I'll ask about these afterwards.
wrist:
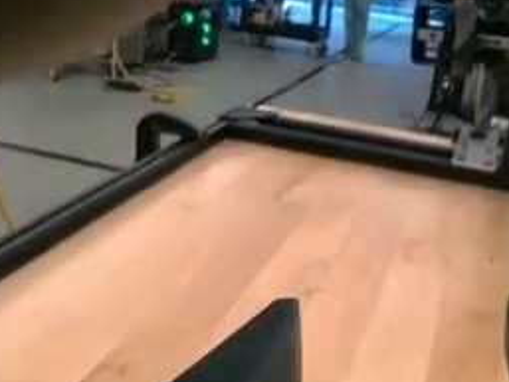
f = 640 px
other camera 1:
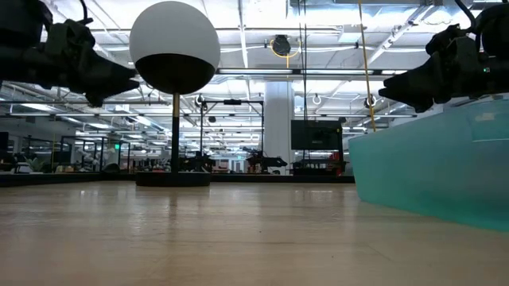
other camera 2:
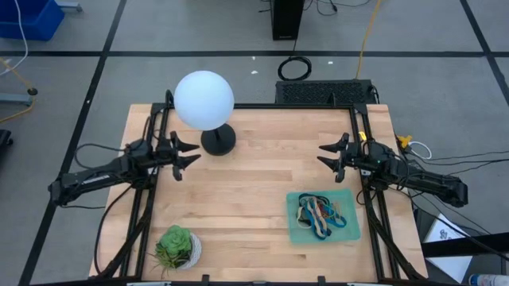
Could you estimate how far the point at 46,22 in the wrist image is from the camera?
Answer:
12.2cm.
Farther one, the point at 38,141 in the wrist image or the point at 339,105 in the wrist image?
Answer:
Looks like the point at 339,105 in the wrist image.
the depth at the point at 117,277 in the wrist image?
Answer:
About 48.0cm from the camera.
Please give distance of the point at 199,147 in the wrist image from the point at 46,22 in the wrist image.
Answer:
roughly 61.7cm
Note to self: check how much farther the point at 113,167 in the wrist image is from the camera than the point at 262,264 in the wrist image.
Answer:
It's 254.0cm farther away.
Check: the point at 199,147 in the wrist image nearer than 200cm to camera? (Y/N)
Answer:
Y
